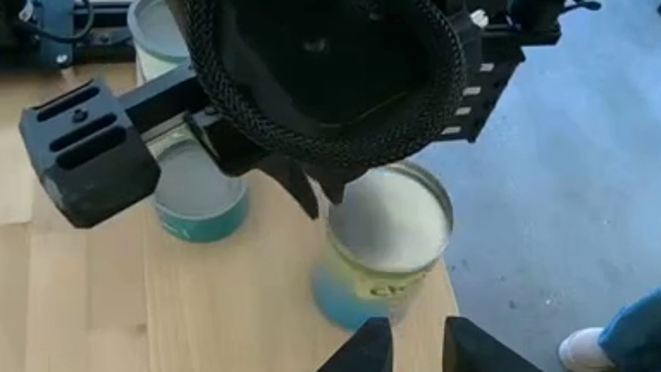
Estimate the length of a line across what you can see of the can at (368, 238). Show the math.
Physical size ≈ 6.2 cm
Edges: (329, 211), (422, 276)
Size in pixels = √((422 - 329)² + (276 - 211)²) = 113 px
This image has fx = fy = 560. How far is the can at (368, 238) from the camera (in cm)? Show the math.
Distance = focal length × physical size / size in pixels = 560 × 6.2 / 113 = 30.7 cm
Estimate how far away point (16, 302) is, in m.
0.47
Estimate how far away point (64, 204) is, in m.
0.17
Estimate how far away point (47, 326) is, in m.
0.47
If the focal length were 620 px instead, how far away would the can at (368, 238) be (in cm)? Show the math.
Distance = focal length × physical size / size in pixels = 620 × 6.2 / 113 = 34.0 cm
